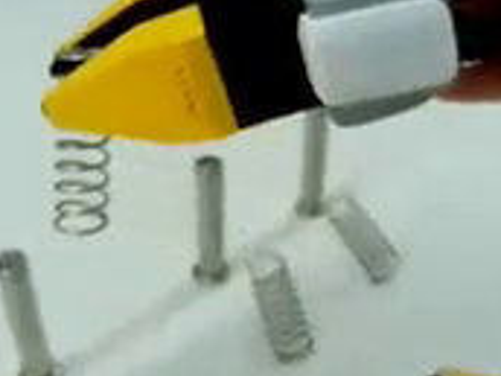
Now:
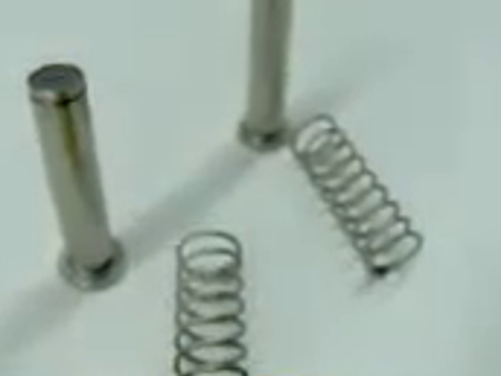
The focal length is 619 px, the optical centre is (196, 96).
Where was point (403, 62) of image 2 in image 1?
[402, 167]
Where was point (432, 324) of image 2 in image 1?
[406, 305]
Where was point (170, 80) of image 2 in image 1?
[250, 176]
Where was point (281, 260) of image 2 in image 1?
[320, 273]
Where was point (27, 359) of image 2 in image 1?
[177, 318]
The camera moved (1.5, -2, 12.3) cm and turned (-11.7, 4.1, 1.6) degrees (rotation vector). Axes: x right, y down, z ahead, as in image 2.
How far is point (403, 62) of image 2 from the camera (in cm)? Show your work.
Same point in image 1: (402, 167)
Lens distortion: too large to triangulate
Depth: about 22.8 cm
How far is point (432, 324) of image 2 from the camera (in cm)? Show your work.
Same point in image 1: (406, 305)
Lens distortion: too large to triangulate
Depth: about 13.4 cm
